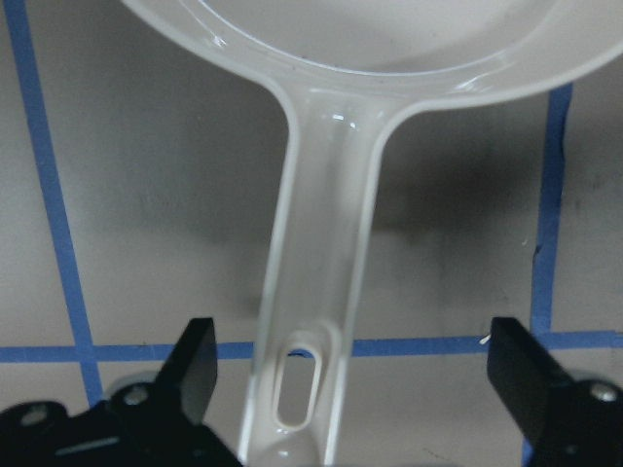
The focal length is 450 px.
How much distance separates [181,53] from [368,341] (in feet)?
0.548

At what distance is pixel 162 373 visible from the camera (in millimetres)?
108

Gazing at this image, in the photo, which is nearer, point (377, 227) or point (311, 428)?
point (311, 428)

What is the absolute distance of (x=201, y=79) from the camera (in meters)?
0.209

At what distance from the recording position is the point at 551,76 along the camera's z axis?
163 mm

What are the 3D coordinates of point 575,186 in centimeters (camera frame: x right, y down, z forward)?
(12.3, -2.2, 21.2)

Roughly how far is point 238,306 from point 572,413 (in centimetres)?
16.4

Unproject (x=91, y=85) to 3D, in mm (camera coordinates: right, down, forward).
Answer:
(-106, -69, 211)

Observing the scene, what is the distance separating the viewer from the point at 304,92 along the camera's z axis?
0.551 feet

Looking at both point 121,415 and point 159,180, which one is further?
point 159,180

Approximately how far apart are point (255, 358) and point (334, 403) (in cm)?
3.7

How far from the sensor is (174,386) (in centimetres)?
10.2

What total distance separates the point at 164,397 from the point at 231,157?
138 mm

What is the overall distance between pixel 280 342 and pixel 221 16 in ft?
0.471

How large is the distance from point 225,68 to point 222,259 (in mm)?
90

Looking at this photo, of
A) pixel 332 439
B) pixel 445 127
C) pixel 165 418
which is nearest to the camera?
pixel 165 418

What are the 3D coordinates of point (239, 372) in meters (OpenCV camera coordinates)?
(-0.040, 0.074, 0.237)

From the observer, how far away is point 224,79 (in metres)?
0.209

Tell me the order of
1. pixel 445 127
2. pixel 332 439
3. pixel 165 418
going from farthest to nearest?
pixel 445 127
pixel 332 439
pixel 165 418

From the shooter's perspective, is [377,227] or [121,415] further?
[377,227]

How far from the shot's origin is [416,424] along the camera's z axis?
24.0cm

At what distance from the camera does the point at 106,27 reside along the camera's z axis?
0.676 ft

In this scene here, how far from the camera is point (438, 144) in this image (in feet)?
0.691
